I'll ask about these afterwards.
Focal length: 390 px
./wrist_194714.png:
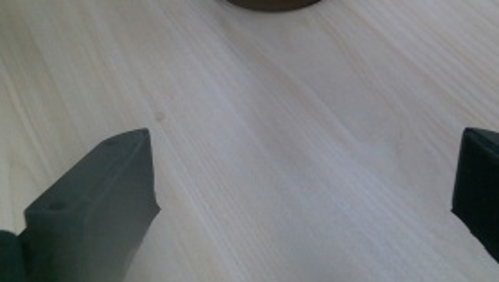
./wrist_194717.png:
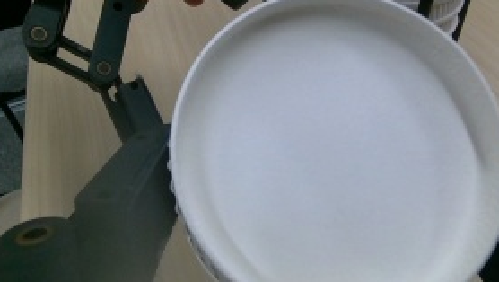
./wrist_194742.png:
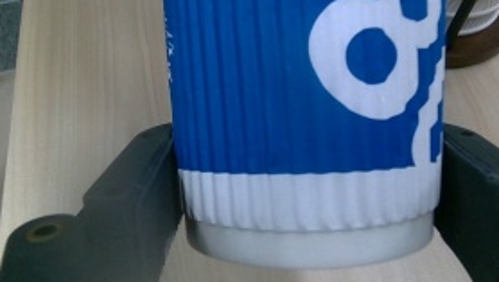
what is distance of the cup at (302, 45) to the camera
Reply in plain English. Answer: From the lens, the cup at (302, 45) is about 6.0 centimeters away.
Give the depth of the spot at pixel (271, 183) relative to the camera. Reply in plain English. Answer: The spot at pixel (271, 183) has a depth from the camera of 6.4 centimeters.
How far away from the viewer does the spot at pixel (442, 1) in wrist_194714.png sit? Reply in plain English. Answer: Measured from the camera, the spot at pixel (442, 1) in wrist_194714.png is 24.4 centimeters away.
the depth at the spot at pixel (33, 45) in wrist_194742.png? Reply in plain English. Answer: The spot at pixel (33, 45) in wrist_194742.png appears at a camera distance of 26.4 centimeters.
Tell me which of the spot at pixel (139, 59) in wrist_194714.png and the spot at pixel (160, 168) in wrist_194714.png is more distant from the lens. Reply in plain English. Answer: Of the spot at pixel (139, 59) in wrist_194714.png and the spot at pixel (160, 168) in wrist_194714.png, the one farther from the camera is the spot at pixel (139, 59) in wrist_194714.png.
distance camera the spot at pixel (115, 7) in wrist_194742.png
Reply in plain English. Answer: The depth at the spot at pixel (115, 7) in wrist_194742.png is 27.5 centimeters.
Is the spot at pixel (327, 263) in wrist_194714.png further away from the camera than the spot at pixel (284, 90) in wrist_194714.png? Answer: no
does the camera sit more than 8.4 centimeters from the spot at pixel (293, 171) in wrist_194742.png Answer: no
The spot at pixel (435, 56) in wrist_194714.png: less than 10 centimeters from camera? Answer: no
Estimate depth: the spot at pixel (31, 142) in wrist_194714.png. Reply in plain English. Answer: The photo places the spot at pixel (31, 142) in wrist_194714.png at a depth of 22.2 centimeters.
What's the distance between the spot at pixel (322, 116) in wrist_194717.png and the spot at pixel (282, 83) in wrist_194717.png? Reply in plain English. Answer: Going straight from the spot at pixel (322, 116) in wrist_194717.png to the spot at pixel (282, 83) in wrist_194717.png covers 1.1 centimeters.
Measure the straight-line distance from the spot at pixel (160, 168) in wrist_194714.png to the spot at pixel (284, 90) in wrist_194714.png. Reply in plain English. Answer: Straight-line distance, the spot at pixel (160, 168) in wrist_194714.png to the spot at pixel (284, 90) in wrist_194714.png: 8.1 centimeters.
